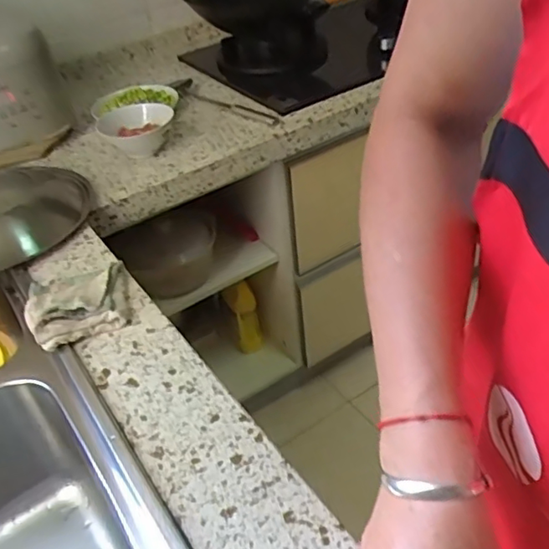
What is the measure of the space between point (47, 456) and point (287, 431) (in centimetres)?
81.4

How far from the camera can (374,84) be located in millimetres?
1133

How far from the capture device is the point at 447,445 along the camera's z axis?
0.29m

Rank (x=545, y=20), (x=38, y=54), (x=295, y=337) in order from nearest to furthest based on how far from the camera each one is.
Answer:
(x=545, y=20) < (x=38, y=54) < (x=295, y=337)

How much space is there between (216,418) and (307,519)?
133mm

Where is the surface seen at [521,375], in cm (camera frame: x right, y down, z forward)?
(12.9, 5.3, 30.3)

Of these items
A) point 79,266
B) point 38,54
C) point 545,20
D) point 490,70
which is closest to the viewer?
point 545,20

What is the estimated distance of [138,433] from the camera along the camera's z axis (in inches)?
21.93

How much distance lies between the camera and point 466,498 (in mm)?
280

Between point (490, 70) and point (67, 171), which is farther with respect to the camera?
point (67, 171)

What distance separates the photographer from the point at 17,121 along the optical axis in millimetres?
952

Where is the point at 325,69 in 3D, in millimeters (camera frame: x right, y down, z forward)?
(120, -479, 1356)

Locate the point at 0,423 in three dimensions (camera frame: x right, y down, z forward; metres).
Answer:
(-0.309, 0.168, 0.652)

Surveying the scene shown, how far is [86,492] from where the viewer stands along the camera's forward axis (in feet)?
2.36

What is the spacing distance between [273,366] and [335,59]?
769 millimetres

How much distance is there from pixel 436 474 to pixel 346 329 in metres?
1.20

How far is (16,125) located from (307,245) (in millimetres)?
597

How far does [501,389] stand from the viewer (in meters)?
0.33

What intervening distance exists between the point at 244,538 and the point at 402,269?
279mm

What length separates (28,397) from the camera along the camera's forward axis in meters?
0.65

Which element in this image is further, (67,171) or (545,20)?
(67,171)

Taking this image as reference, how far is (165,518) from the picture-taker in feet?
1.58

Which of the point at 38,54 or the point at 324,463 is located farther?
the point at 324,463
